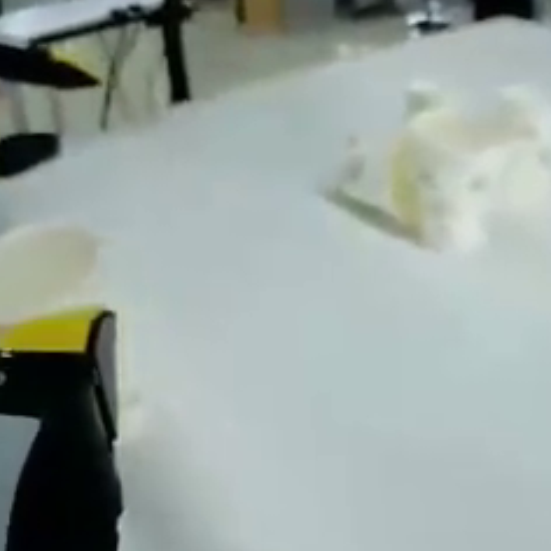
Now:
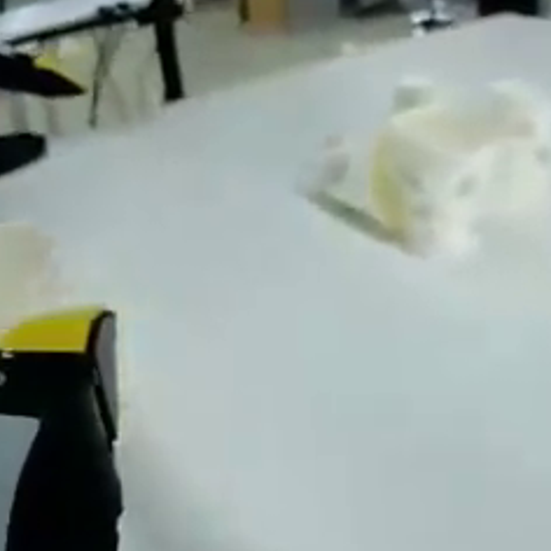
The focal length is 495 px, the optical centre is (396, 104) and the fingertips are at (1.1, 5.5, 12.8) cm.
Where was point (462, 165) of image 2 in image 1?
[471, 166]
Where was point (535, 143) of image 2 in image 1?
[539, 146]
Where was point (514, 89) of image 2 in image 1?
[520, 95]
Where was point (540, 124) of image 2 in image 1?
[543, 128]
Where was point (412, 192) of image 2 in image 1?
[426, 189]
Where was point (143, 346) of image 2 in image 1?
[146, 345]
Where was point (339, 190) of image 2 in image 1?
[355, 188]
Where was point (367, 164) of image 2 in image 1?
[386, 164]
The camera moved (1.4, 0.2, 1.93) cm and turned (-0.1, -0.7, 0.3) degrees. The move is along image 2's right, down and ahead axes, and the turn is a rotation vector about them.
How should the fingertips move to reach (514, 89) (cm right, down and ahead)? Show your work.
Match in image 1: (520, 95)
Lens distortion: small
Without the rotation = (520, 95) rotated by (0.1, 0.7, -0.3) degrees = (526, 93)
Parallax in x = 526 − 514 = 12 px
Pixels from centre = 526 − 396 = 130 px
Depth = (focal length × move right − pixels from centre × move ahead) / parallax = (495 × 1.4 − 130 × 1.93) / 12 = (693 − 250.9) / 12 = 442.1 / 12 = 36.8 cm
Right of the camera ≈ 9.0 cm
Down from the camera ≈ -1.1 cm
Offset = (right, down, depth) − fingertips = (9.0, -1.1, 36.8) − (1.1, 5.5, 12.8) = (7.9, -6.6, 24.0) cm
Would closing now pinch that exact spot? no
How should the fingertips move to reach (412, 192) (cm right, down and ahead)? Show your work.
Match in image 1: (426, 189)
Lens distortion: small
Without the rotation = (426, 189) rotated by (0.1, 0.7, -0.3) degrees = (433, 188)
Parallax in x = 433 − 412 = 21 px
Pixels from centre = 433 − 396 = 37 px
Depth = (focal length × move right − pixels from centre × move ahead) / parallax = (495 × 1.4 − 37 × 1.93) / 21 = (693 − 71.41) / 21 = 621.59 / 21 = 29.6 cm
Right of the camera = (x − centre x) × depth / focal length = (412 − 396) × 29.6 / 495 = 1.0 cm
Down from the camera = (y − centre y) × depth / focal length = (192 − 104) × 29.6 / 495 = 5.3 cm
Offset = (right, down, depth) − fingertips = (1.0, 5.3, 29.6) − (1.1, 5.5, 12.8) = (-0.1, -0.2, 16.8) cm
Would closing now pinch that exact spot? no
